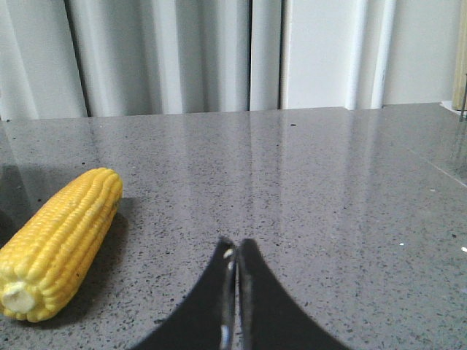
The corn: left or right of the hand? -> Left
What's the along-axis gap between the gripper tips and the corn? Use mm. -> Roughly 75 millimeters
